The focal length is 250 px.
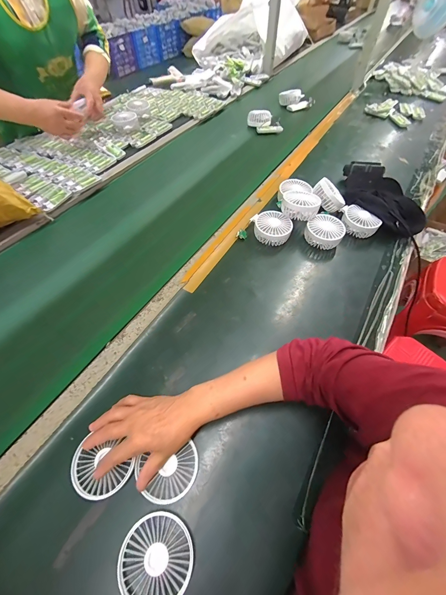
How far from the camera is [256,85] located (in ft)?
3.769

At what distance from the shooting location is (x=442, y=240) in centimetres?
121.2

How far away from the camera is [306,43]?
58.57 inches

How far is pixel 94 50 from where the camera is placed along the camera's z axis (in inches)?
32.29

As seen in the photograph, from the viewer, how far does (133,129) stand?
0.867 metres

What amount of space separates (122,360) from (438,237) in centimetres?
150.7

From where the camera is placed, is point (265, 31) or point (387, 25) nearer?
point (265, 31)

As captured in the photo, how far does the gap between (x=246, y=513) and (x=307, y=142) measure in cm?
98.1

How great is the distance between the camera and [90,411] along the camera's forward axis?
1.304ft

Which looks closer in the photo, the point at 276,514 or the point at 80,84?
the point at 276,514

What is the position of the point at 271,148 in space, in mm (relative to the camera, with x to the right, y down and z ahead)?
(178, -545, 920)

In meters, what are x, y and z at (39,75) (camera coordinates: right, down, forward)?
(-0.555, -0.670, 0.760)

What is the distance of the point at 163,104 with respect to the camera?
1.005 meters

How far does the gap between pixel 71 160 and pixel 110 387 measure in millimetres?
744

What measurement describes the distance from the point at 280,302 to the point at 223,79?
112.3cm

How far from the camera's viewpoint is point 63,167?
0.764 meters

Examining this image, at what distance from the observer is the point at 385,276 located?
56.9 cm

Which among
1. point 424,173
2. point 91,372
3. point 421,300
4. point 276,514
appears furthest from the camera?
point 421,300

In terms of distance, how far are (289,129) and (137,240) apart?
73.1cm

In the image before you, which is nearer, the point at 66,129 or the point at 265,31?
the point at 66,129

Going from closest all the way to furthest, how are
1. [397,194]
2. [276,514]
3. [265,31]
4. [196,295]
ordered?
1. [276,514]
2. [196,295]
3. [397,194]
4. [265,31]

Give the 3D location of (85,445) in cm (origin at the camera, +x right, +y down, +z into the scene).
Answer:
(-19.9, 21.4, 36.4)

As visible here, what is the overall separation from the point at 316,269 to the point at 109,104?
1.061 m
